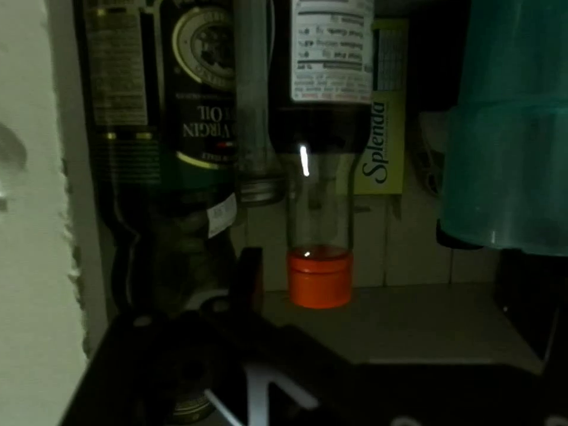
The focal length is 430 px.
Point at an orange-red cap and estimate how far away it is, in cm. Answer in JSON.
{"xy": [319, 270], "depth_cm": 19.7}
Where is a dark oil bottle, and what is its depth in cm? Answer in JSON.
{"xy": [155, 43], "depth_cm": 17.9}
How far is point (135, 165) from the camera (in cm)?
18.8
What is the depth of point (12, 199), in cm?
14.0
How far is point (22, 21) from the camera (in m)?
0.130
